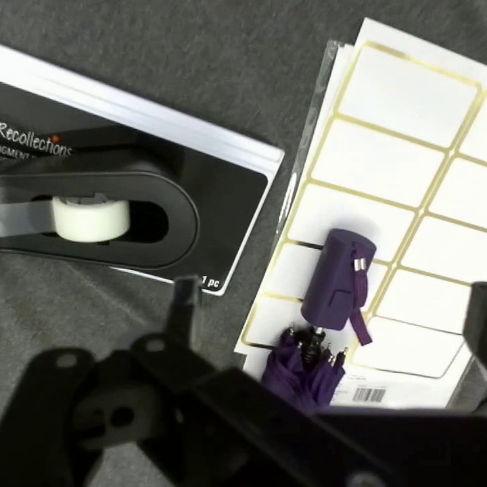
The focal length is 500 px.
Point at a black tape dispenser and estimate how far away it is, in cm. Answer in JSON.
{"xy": [150, 249], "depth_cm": 30.4}
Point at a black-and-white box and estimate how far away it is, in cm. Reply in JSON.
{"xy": [232, 216], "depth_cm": 37.3}
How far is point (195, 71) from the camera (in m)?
0.329
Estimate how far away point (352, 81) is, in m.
0.346
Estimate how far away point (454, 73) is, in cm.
35.4
